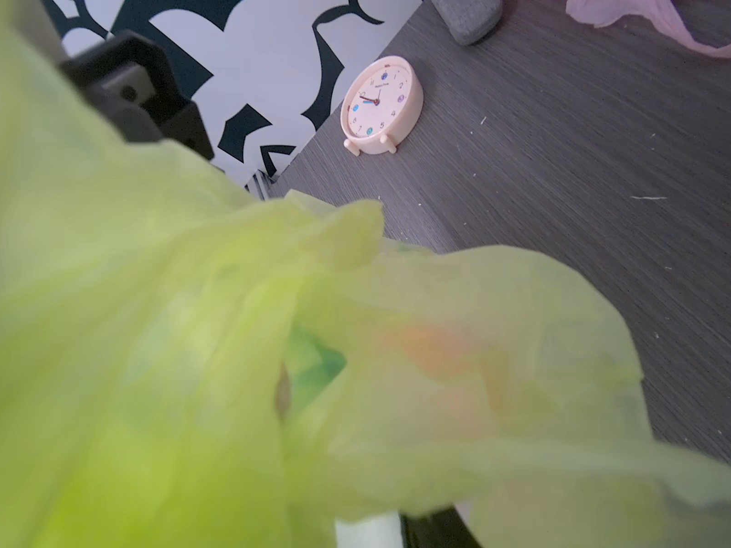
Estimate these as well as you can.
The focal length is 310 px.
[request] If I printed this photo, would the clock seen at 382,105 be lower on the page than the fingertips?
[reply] no
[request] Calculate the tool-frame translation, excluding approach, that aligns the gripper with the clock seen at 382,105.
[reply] 34 millimetres right; 96 millimetres up
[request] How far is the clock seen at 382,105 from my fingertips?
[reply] 448 millimetres
